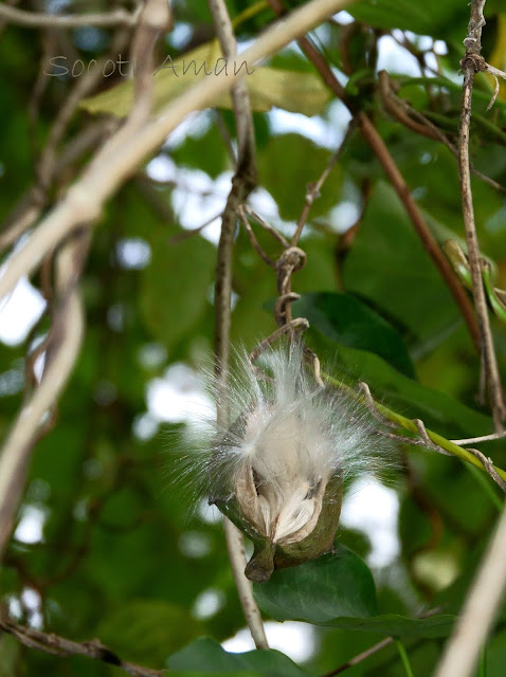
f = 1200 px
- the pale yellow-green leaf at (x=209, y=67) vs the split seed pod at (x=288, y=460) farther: pale yellow-green leaf
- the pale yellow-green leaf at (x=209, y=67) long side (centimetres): 10.7
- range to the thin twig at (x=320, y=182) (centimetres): 46.1
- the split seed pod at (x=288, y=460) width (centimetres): 5.3
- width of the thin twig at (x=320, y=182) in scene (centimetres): 0.3
